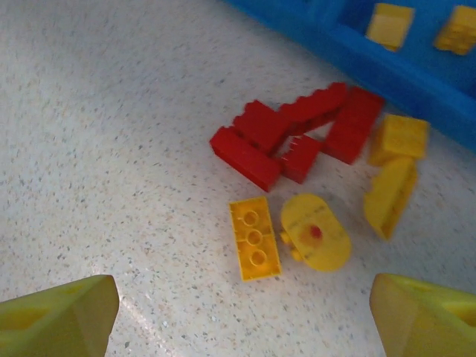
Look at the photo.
Would cropping away the right half of the photo leave the part of the blue tray at (427, 81) in it?
Answer:
no
Is the horizontal gap from the yellow square brick at (402, 135) to the left edge bigger than half the image width?
Answer:
yes
